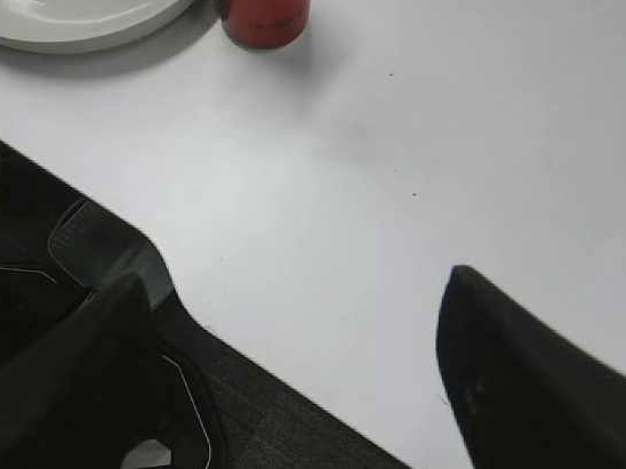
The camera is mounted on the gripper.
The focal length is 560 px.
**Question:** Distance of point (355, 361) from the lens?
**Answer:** 27.6 centimeters

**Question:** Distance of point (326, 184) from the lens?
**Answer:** 29.5 centimeters

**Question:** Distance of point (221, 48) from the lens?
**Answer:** 31.2 centimeters

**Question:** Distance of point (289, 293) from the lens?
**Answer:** 28.2 centimeters

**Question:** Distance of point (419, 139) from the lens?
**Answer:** 30.2 centimeters

